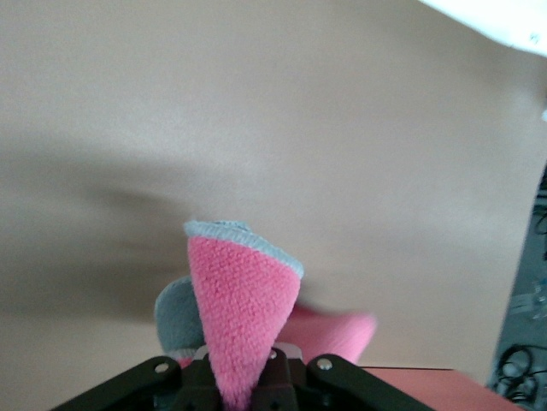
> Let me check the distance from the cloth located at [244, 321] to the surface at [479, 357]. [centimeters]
43.7 centimeters
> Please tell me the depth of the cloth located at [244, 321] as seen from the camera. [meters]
0.105 meters
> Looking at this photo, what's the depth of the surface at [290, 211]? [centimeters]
30.9 centimeters
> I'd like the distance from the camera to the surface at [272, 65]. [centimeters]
28.9 centimeters
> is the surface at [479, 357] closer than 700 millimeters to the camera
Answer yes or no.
yes
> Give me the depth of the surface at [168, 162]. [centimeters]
27.0 centimeters
